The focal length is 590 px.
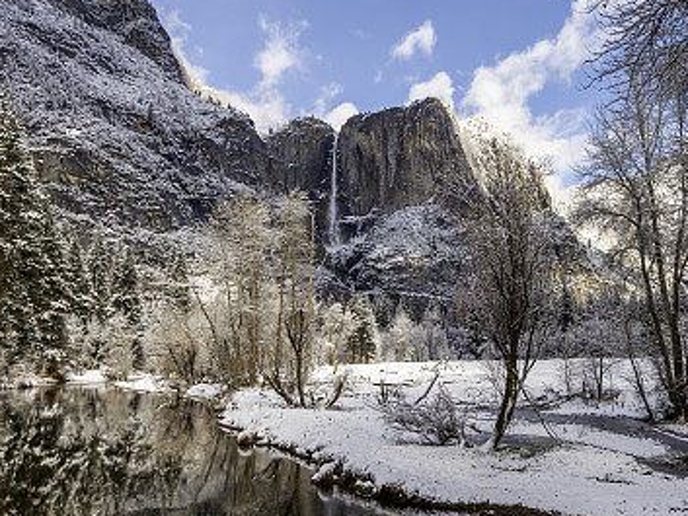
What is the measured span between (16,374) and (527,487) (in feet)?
134

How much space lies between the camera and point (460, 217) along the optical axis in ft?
47.4

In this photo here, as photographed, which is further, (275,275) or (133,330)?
(133,330)

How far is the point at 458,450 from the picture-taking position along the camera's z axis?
14496 millimetres

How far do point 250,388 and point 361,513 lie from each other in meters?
22.4

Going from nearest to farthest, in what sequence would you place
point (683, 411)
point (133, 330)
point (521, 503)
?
point (521, 503)
point (683, 411)
point (133, 330)

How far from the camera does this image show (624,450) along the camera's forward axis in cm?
1378

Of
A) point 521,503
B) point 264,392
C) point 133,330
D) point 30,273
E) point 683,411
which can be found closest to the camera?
point 521,503

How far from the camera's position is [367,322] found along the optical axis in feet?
218

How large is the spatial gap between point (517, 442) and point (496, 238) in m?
5.75

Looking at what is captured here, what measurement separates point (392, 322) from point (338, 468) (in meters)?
66.1

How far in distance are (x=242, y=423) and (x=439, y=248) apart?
1113 centimetres

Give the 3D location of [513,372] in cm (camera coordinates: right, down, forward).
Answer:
(419, 278, 1368)

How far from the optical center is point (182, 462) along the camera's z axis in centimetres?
1656

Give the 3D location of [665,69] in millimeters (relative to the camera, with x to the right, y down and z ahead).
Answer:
(2282, -1336, 3839)

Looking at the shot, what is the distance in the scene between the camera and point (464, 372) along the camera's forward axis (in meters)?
41.8

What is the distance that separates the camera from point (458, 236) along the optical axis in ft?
48.8

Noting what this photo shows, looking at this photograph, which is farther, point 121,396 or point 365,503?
point 121,396

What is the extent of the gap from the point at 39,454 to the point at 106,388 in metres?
29.9

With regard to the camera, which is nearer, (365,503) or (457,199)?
(365,503)

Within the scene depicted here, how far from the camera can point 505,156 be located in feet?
42.8

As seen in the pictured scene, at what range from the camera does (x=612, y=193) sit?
18221 millimetres

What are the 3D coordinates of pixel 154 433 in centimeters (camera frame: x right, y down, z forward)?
(-611, 613, 2232)
